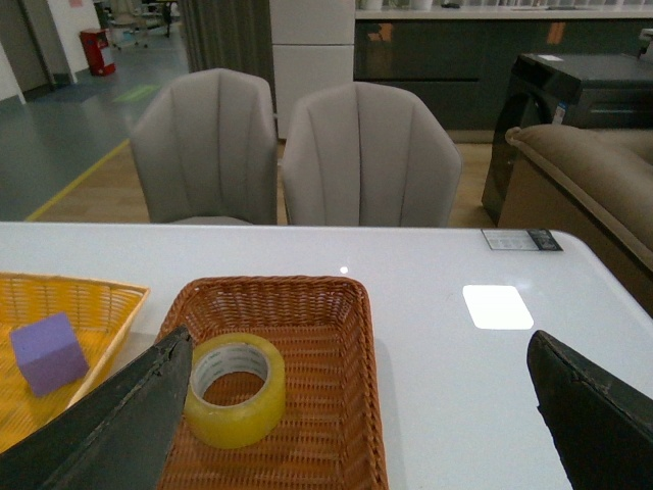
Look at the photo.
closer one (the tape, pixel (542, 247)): tape
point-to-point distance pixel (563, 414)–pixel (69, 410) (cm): 9.6
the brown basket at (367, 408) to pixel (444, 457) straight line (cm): 11.3
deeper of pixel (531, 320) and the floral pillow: no floral pillow in view
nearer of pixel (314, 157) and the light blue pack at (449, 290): light blue pack not visible
